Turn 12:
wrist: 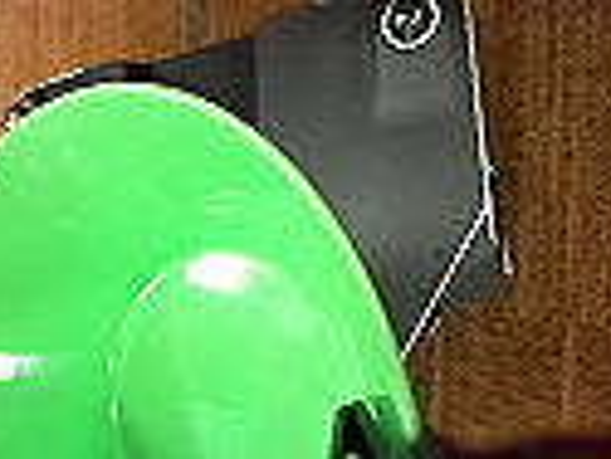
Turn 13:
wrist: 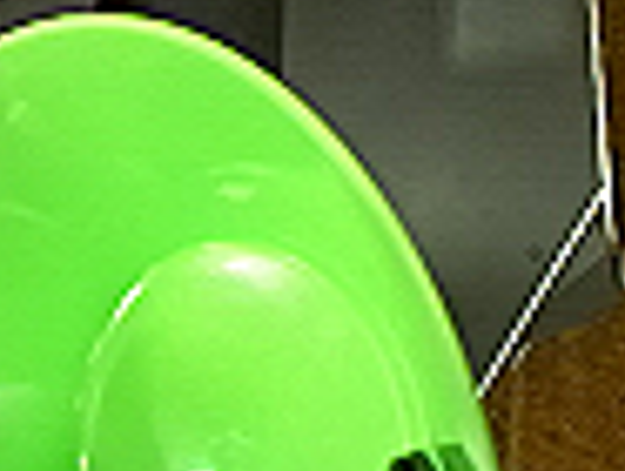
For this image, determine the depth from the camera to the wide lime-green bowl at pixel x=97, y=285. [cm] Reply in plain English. Looks like 18.9 cm.
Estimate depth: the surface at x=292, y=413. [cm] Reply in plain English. The surface at x=292, y=413 sits about 16.3 cm away.
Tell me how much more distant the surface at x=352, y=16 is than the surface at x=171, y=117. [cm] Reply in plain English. The surface at x=352, y=16 is 29.4 cm farther back.
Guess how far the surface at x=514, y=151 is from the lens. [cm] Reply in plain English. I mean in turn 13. I'd estimate 40.2 cm.
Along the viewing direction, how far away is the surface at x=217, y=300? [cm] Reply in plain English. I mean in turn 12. Depth: 17.2 cm.
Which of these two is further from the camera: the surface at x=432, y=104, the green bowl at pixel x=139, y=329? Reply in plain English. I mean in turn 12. the surface at x=432, y=104
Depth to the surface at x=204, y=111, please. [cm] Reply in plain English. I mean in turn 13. It's 15.4 cm away.
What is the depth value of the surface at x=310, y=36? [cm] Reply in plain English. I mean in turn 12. Its depth is about 47.4 cm.
